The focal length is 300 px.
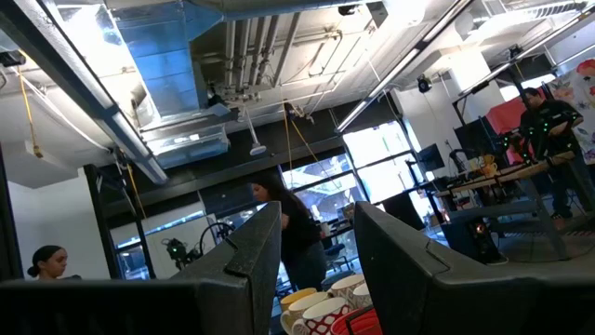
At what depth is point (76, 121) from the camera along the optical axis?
3059 mm

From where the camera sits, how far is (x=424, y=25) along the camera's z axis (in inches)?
140.71

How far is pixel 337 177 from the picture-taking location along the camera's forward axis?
4.42m

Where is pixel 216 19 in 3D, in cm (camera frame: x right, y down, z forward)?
(-57.2, -105.9, 213.2)

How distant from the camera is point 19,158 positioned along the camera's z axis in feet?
9.72

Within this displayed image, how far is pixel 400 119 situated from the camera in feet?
15.46

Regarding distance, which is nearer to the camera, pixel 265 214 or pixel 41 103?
pixel 265 214

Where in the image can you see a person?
(296, 233)

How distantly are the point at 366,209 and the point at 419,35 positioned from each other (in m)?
4.24

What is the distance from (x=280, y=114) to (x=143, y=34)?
2.54m

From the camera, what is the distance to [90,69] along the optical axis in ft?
6.98

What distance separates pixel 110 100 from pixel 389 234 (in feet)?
9.25

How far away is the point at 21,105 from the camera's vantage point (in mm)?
2601

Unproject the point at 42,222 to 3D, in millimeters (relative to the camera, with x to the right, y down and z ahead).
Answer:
(-2775, 591, 3261)

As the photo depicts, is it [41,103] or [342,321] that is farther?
[41,103]

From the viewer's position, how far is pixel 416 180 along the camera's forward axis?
4289mm

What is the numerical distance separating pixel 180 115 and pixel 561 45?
5.30 metres

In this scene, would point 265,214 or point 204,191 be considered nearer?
point 265,214
